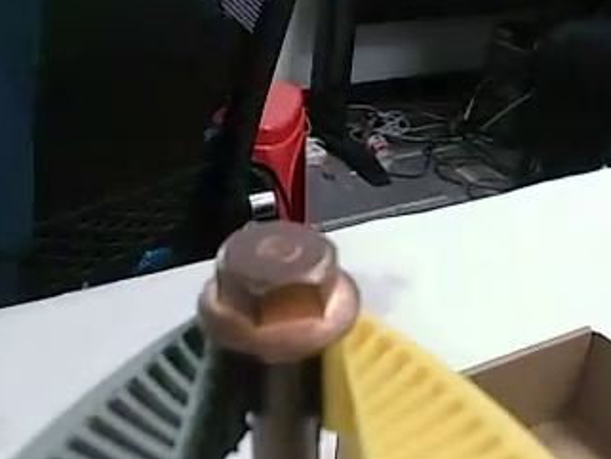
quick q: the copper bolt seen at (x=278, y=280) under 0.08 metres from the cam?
No

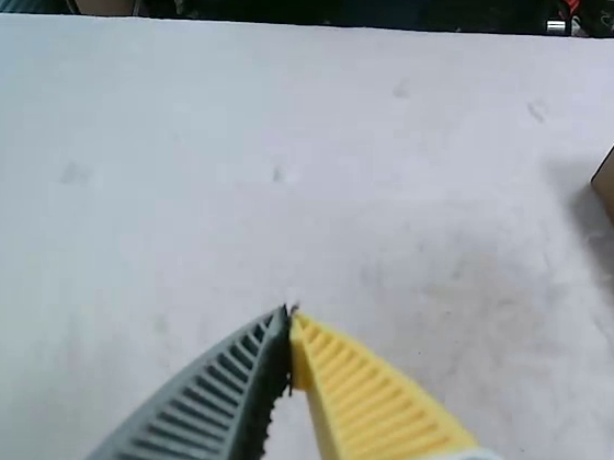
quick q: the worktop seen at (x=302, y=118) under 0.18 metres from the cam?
No

